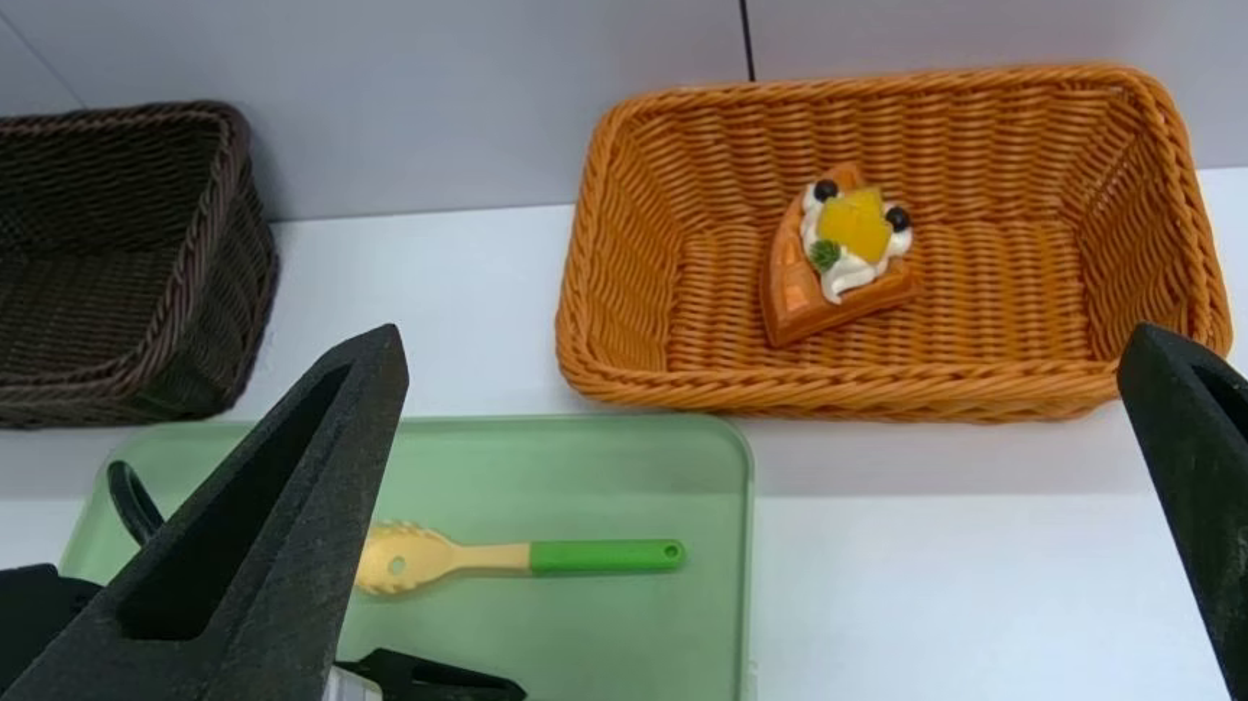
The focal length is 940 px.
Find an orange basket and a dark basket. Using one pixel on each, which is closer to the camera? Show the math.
Orange basket: pixel (1027, 159), depth ≈ 50.8 cm
Dark basket: pixel (12, 278), depth ≈ 64.0 cm
Comparison: 50.8 < 64.0
Answer: orange basket
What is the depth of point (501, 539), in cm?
48.7
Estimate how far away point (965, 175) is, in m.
0.519
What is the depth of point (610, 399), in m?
0.425
